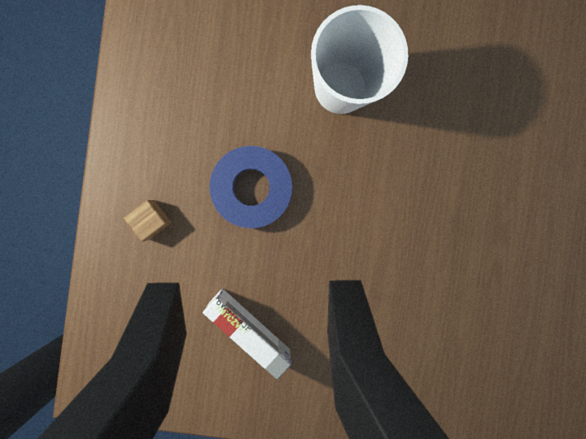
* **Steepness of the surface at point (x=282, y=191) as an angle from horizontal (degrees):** 0
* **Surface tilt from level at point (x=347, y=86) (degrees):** 0
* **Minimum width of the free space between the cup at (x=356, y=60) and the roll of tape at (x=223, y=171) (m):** 0.06
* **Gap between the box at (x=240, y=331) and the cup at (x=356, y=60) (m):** 0.18
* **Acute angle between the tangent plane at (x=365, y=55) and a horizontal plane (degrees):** 84
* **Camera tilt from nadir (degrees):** 3
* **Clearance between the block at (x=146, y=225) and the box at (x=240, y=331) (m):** 0.07
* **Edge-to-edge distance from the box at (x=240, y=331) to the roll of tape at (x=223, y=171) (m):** 0.06
